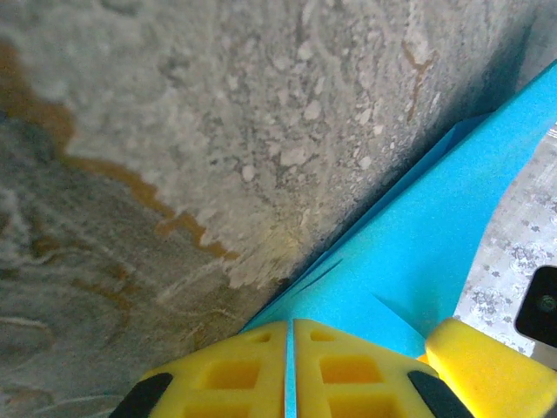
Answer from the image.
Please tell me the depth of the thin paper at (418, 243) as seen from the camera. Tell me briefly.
From where the picture was taken, the thin paper at (418, 243) is about 11.2cm away.
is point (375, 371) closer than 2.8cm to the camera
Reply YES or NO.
NO
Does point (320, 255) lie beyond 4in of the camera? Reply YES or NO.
NO
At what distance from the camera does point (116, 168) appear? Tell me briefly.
The camera sees point (116, 168) at a depth of 3.6cm.
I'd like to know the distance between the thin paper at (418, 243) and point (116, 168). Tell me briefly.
Measured in 3D, the distance from the thin paper at (418, 243) to point (116, 168) is 10.0cm.
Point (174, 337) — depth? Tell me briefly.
Point (174, 337) lies at roughly 6.3cm from the camera.
